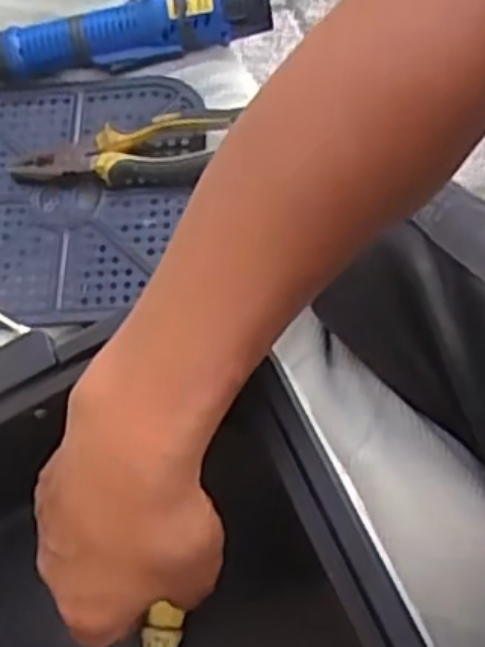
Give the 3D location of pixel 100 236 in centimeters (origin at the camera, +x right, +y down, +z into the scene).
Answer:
(-10.9, -6.6, 67.3)

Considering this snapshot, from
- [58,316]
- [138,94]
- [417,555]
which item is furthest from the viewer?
[138,94]

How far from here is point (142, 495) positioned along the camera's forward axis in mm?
360

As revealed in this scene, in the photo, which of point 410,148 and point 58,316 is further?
point 58,316

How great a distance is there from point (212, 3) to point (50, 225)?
216mm

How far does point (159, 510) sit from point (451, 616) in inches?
9.03

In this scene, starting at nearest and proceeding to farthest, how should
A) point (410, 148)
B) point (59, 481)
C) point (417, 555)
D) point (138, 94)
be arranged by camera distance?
point (410, 148) < point (59, 481) < point (417, 555) < point (138, 94)

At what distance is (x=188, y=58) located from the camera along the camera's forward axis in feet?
2.37

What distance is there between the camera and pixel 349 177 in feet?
1.10

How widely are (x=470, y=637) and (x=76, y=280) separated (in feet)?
1.21

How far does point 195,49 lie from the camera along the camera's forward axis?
72.4cm

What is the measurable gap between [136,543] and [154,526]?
1.1cm

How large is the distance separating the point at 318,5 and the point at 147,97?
61.9 centimetres

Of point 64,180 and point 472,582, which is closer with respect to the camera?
point 472,582

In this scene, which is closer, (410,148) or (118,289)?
(410,148)

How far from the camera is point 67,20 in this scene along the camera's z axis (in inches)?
28.34

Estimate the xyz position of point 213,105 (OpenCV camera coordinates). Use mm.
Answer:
(-24, -176, 720)

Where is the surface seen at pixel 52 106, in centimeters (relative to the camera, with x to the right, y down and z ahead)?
(-15.6, -17.7, 72.6)

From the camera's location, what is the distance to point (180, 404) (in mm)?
356

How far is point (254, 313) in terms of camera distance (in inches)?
13.70

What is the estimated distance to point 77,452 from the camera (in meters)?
0.36

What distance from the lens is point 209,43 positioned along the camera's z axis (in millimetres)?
723

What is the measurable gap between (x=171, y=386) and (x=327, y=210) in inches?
3.68
